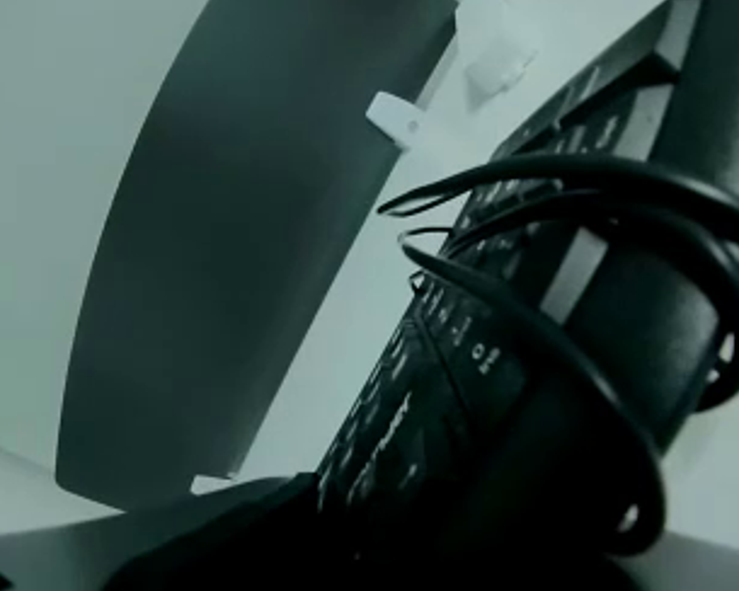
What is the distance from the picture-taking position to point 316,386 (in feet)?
1.13

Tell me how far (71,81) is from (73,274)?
30.7 cm

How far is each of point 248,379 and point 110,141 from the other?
0.42 meters

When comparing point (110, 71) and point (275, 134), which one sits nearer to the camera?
point (275, 134)

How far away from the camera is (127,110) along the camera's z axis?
1.510ft

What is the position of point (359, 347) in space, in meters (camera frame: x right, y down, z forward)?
(-0.008, 0.042, 0.292)

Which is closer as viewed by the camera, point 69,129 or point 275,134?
point 275,134

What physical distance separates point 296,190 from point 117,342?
26.9cm

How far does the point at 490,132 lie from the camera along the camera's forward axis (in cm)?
23.4

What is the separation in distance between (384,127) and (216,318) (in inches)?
10.87

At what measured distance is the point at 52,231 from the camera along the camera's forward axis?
479mm

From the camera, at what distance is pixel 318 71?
33.6 cm

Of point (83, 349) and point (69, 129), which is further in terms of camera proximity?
point (69, 129)

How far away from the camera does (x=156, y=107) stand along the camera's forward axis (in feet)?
1.01

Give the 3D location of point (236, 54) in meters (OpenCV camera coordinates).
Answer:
(-0.131, -0.237, 0.312)

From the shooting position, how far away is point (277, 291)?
0.40 m

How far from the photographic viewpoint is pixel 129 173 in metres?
0.32
